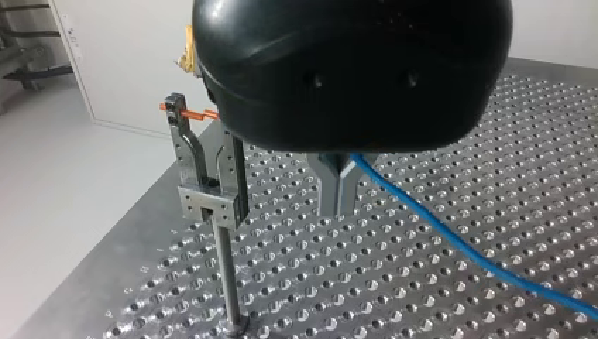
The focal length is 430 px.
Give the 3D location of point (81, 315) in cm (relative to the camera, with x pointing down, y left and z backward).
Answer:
(9.2, 15.0, -29.1)

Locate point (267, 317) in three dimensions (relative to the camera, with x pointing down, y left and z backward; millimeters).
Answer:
(94, 24, -293)

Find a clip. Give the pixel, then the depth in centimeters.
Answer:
(192, 115), 18.1 centimeters

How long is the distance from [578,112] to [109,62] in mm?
1427

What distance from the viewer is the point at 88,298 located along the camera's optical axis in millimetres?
302

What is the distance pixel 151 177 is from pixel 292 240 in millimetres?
1233

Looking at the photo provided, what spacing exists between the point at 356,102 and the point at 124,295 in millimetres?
277

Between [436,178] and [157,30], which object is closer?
[436,178]

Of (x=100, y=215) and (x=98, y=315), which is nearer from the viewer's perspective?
(x=98, y=315)

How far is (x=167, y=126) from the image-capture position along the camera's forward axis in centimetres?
159.0

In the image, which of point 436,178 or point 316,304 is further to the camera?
point 436,178

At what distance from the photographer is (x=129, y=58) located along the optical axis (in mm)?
1443

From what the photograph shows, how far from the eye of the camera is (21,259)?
1.199 metres

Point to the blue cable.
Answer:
(452, 236)

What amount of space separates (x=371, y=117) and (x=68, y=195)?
152.0cm

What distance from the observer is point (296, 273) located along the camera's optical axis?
1.055 feet

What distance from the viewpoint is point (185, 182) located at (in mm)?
206

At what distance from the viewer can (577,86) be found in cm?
56.4

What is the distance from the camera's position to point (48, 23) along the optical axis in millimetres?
1747
